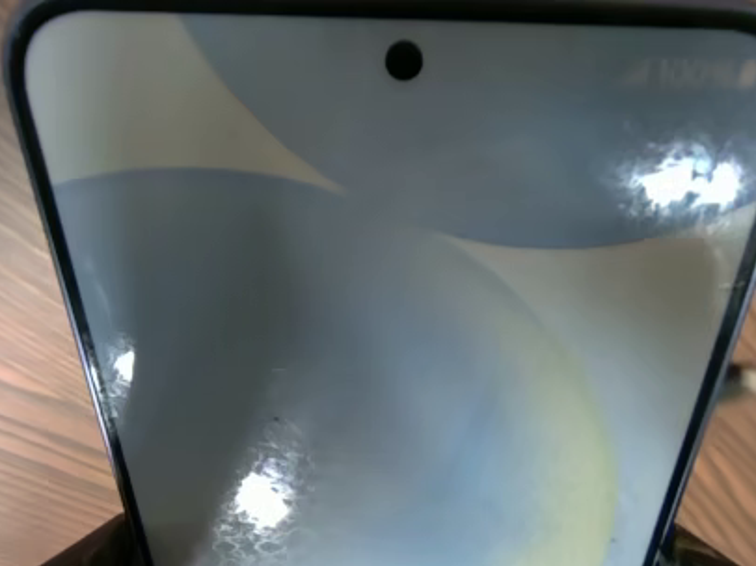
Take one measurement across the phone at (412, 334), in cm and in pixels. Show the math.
Real span: about 7.3 cm
Edge pixels: (77, 334), (736, 334)
Span in pixels = 736 - 77 = 659 px
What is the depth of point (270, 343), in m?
0.068
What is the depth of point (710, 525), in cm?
28.6
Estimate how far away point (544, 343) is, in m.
0.067
